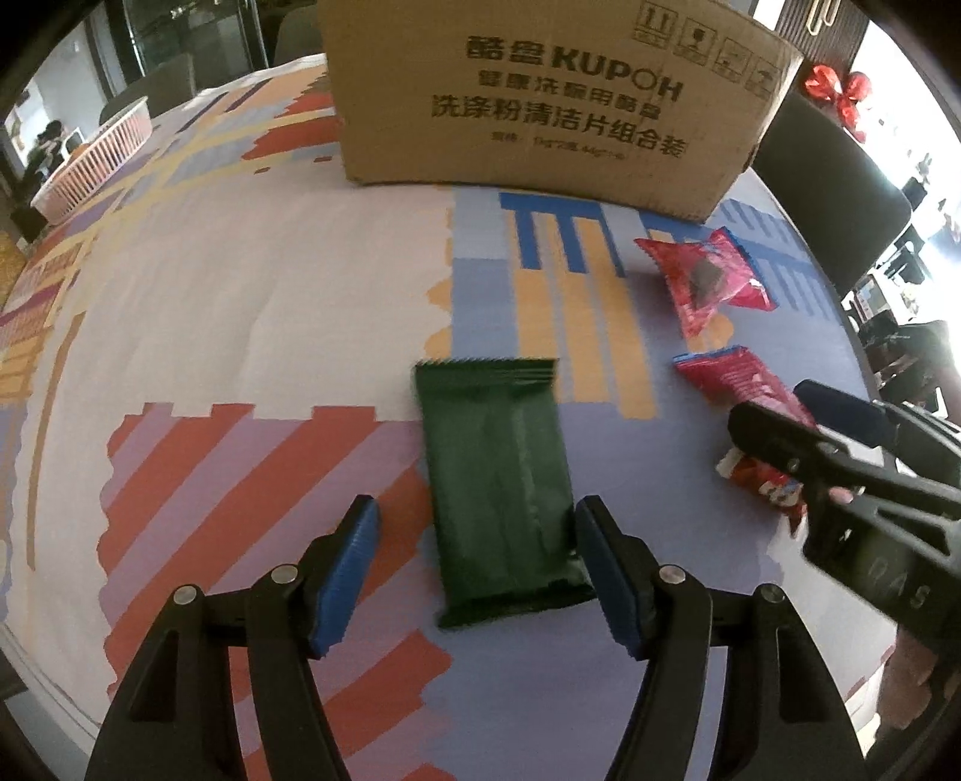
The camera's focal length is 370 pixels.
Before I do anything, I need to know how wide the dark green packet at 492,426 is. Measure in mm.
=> approx. 47 mm
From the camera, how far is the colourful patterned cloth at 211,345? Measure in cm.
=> approx. 14.1 cm
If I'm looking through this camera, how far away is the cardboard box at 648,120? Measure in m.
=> approx. 0.127 m
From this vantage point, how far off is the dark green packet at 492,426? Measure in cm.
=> approx. 12.7 cm
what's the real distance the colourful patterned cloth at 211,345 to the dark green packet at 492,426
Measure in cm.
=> approx. 13.7 cm
